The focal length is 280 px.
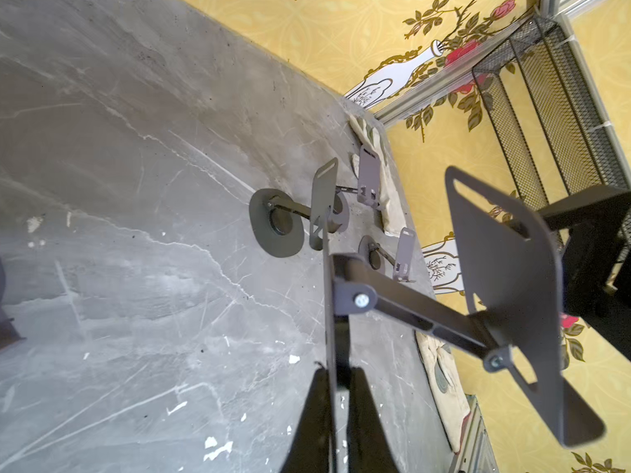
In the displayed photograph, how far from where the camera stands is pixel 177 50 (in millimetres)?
299

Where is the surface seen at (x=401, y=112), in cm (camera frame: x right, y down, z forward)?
(23.7, -31.8, 73.2)

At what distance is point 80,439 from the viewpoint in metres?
0.17

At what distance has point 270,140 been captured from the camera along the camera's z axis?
0.37m

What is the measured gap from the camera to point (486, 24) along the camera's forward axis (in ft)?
1.74

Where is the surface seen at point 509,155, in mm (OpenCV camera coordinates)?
(427, -166, 576)

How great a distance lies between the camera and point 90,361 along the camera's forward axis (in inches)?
7.34

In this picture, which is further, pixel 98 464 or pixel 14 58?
pixel 14 58

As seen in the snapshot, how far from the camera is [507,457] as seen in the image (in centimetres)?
65.9

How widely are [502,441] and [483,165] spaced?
25.07 inches

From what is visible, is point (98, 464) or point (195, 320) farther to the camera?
point (195, 320)

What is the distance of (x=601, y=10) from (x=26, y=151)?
88.6 centimetres

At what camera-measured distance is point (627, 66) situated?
1.576 ft

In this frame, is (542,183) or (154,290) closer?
(154,290)

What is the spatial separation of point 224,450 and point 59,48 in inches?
12.52

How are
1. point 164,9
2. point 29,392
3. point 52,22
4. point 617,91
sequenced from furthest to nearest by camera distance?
point 617,91 → point 164,9 → point 52,22 → point 29,392

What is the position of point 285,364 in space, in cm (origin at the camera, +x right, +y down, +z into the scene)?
(-3.0, 12.5, 29.5)

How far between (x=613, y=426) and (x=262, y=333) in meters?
0.77

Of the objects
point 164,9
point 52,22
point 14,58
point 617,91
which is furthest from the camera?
point 617,91

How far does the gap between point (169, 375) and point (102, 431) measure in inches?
1.70

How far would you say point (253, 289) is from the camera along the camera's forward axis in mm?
289

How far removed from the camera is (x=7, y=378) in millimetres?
161

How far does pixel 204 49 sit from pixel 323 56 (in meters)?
0.25
